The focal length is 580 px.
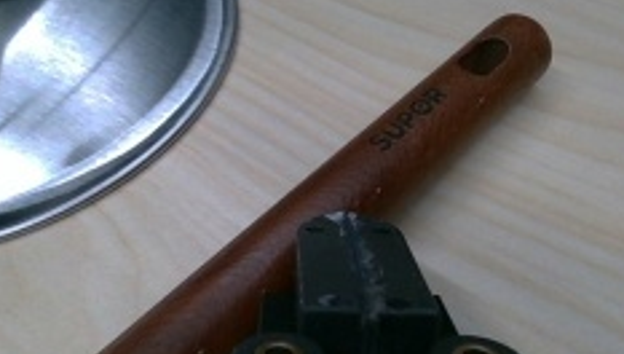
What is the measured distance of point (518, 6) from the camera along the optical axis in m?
0.172

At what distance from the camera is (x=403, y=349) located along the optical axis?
0.073 m

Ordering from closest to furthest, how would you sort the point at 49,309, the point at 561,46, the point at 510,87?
the point at 49,309
the point at 510,87
the point at 561,46

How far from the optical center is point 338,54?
161 mm

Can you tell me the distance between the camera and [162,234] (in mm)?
127

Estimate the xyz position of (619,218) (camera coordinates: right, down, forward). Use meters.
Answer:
(0.066, 0.009, 0.127)

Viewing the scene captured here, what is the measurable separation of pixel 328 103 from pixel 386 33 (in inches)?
1.23

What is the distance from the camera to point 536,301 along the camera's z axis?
11.6 centimetres

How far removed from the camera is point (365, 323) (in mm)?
73

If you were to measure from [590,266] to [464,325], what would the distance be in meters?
0.030

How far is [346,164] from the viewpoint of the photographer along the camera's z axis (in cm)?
10.1

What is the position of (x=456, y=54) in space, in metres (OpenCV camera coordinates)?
(0.034, -0.029, 0.141)

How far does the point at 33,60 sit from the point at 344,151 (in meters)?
0.101

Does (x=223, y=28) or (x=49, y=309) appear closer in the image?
(x=49, y=309)

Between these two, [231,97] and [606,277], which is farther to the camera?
[231,97]

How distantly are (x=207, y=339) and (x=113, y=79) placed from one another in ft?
0.310

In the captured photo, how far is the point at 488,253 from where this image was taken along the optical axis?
122 mm

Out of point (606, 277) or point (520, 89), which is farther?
point (520, 89)

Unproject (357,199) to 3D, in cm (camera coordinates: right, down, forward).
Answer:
(0.7, 0.4, 9.8)

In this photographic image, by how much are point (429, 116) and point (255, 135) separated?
4.2 cm

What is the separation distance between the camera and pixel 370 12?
172mm

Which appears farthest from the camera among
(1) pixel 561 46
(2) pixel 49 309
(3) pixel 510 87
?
(1) pixel 561 46
